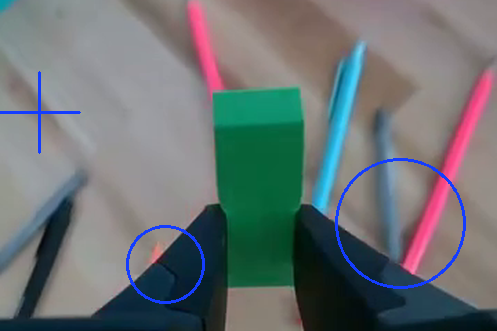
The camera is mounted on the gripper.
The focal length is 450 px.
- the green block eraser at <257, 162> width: 19 millimetres
